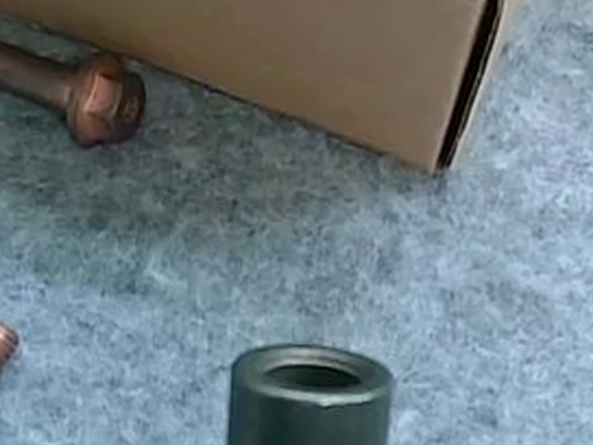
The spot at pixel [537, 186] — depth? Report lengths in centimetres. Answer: 22.5 centimetres
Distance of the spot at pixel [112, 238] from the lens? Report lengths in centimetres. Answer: 22.3 centimetres
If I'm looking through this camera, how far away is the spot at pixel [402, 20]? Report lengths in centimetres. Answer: 17.8 centimetres
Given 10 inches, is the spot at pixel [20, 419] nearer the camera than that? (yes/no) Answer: yes
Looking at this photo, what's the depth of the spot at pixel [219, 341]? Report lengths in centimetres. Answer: 21.2 centimetres
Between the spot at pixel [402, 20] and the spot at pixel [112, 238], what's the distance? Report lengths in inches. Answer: 3.3 inches
